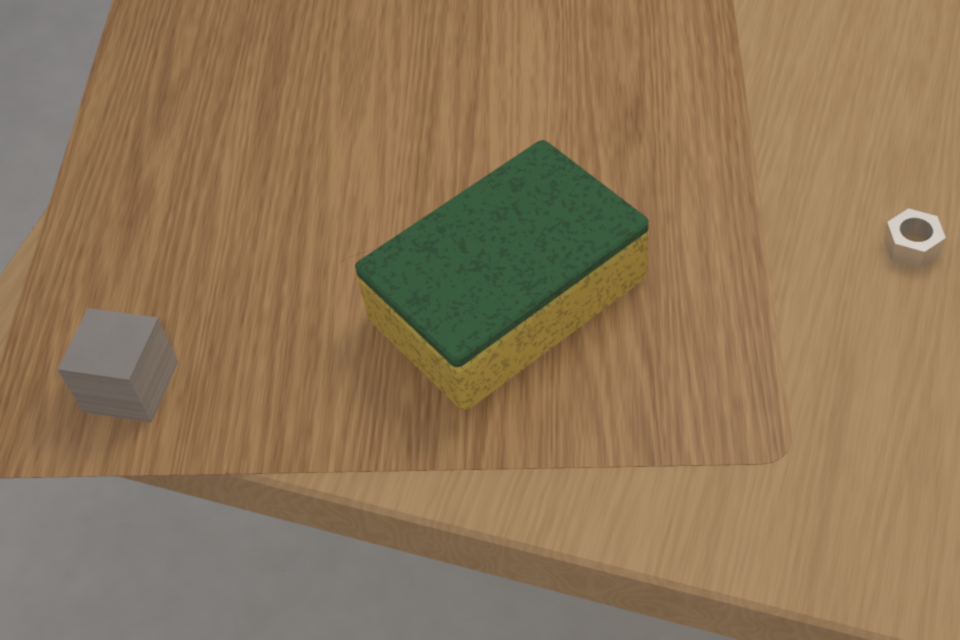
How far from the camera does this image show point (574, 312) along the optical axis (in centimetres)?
48.5

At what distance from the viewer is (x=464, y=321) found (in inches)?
18.11

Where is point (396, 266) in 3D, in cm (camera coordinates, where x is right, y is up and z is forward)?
(-3.1, 2.0, 47.8)

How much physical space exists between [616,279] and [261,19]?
244mm

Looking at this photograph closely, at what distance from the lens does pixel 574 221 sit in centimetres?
48.4

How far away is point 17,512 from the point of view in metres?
1.274

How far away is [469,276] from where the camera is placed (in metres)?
0.472

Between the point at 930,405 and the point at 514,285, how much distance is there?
0.506 ft

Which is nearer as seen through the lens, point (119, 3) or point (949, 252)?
point (949, 252)

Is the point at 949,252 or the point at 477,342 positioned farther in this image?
the point at 949,252

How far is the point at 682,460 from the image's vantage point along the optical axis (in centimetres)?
45.7

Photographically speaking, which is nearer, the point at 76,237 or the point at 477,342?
the point at 477,342

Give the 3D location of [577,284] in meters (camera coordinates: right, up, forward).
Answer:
(0.036, 0.013, 0.475)

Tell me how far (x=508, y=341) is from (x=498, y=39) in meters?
0.194

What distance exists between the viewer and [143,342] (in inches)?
18.67

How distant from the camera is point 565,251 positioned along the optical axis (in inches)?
18.73

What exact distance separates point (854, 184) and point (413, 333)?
0.643 ft
